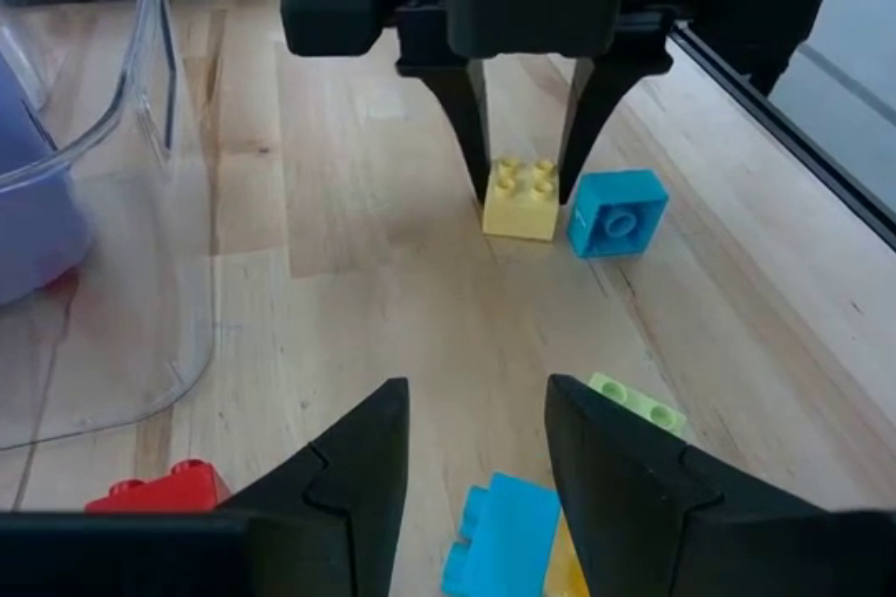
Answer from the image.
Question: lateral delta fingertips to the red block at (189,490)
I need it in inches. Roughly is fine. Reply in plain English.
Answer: Relative to the jaws, the side-to-side position of the red block at (189,490) is 3 inches left.

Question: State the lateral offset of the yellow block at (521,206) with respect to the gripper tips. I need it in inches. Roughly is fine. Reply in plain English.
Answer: To be in line with the yellow block at (521,206), the fingertips should slide 1 inch right.

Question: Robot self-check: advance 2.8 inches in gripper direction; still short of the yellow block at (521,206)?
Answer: yep

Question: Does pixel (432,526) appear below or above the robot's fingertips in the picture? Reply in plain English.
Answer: Pixel (432,526) appears below the robot's fingertips in the picture.

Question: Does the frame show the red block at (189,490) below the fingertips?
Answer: Yep.

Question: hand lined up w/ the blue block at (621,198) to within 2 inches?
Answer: nope

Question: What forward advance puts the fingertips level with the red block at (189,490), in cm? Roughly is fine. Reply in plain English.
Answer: Counting only the direction the gripper points, the red block at (189,490) is ahead of the jaw tips by 2 centimeters.

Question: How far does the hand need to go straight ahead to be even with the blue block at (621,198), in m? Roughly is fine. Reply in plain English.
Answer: Counting only the direction the gripper points, the blue block at (621,198) is ahead of the jaw tips by 0.12 meters.

